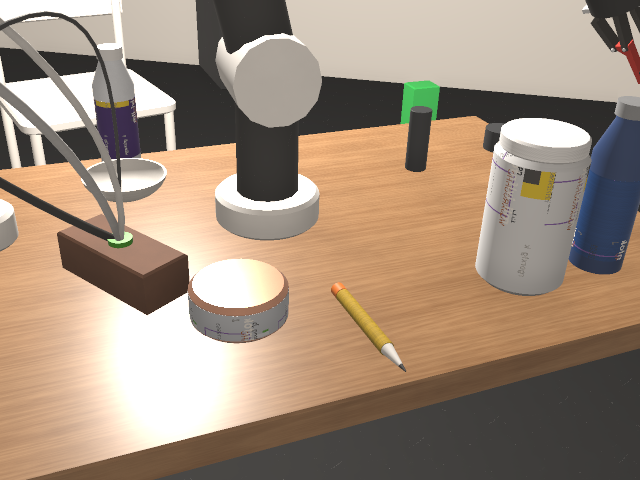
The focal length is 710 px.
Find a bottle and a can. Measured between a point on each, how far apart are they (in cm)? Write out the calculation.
Bottle: pixel (610, 194), depth ≈ 65.4 cm
Can: pixel (238, 300), depth ≈ 57.3 cm
Offset in the image plane ≈ 34.7 cm
Depth offset = 65.4 − 57.3 = 8.1 cm
Distance = √(offset in the image plane² + depth offset²) = √(34.7² + 8.1²) = 35.6 cm
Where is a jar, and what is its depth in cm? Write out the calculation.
Position in the image: (532, 205)
Opposite edges: (510, 293), (551, 119)
Apparent span = √((551 − 510)² + (293 − 119)²) = 179 px
Actual span ≈ 16.1 cm
Distance from the camera = focal length × actual span / apparent span = 710 × 16.1 / 179 = 63.9 cm
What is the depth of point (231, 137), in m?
3.087
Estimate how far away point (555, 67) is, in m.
3.675
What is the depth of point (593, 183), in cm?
66.3
